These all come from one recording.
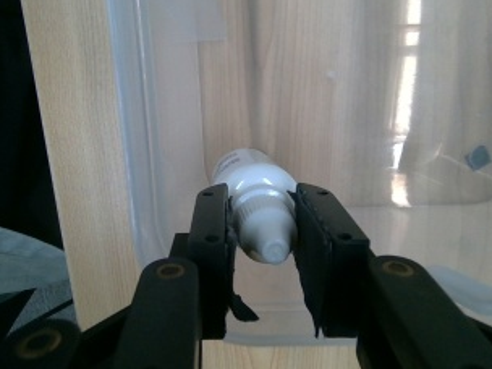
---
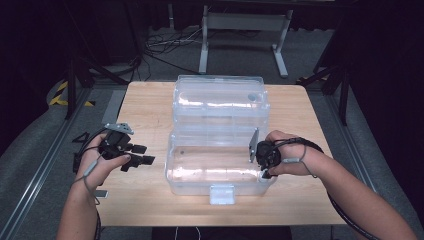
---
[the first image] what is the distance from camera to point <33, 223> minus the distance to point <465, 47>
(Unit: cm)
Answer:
9.4
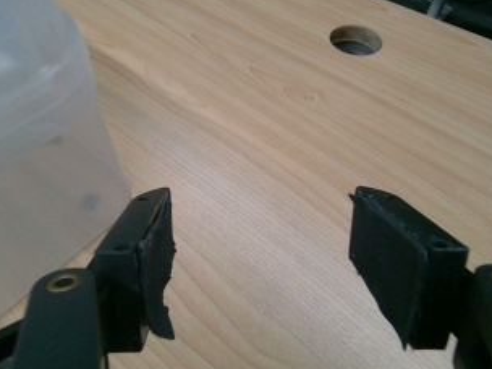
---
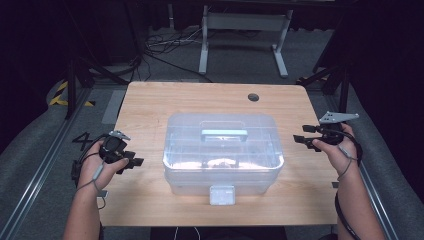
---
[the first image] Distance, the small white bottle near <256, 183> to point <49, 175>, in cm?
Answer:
21.3
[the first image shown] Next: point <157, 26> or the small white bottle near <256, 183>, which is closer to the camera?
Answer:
small white bottle near <256, 183>
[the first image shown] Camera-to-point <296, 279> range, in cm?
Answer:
21.3
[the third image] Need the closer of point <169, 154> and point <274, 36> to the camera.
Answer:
point <169, 154>
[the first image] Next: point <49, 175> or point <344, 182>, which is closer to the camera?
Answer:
point <344, 182>
